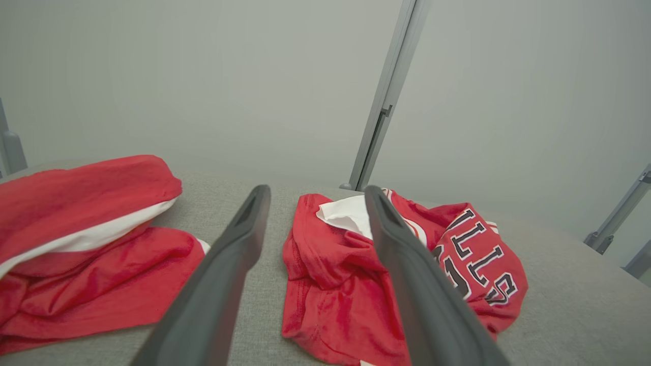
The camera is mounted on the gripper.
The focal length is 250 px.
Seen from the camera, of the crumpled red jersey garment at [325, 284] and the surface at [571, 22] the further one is the surface at [571, 22].
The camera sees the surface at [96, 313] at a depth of 18 cm.
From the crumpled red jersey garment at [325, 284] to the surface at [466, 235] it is 18 cm.
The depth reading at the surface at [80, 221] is 19 cm.
